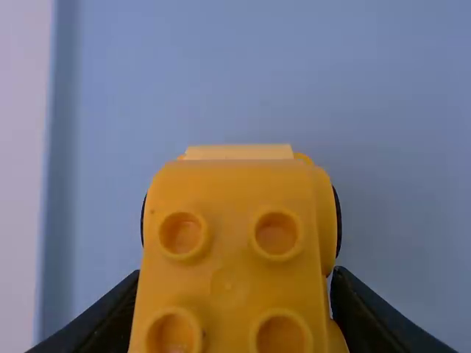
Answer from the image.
Prompt: Is the yellow car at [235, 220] at a distance of less than 19 millimetres from the tips of the gripper fingers?
Response: No.

